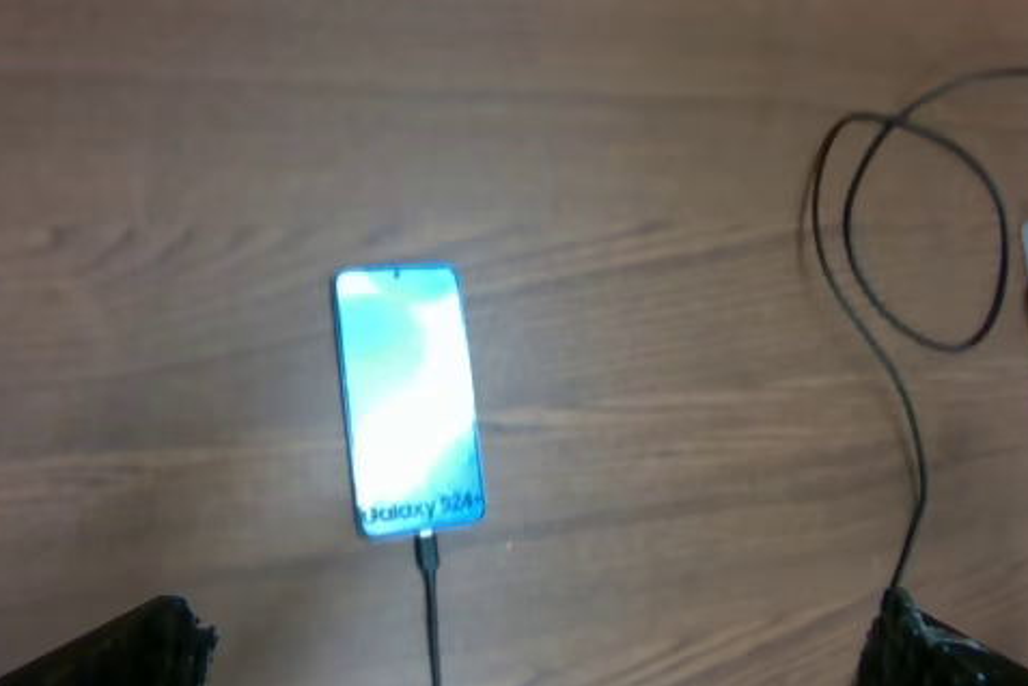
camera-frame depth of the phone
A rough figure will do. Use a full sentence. The phone is at a depth of 16 inches.
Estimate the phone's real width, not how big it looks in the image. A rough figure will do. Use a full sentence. To fit around the phone, the fingers should spread 3 inches.
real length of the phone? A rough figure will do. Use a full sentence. Tip to tip, the phone measures about 6 inches.
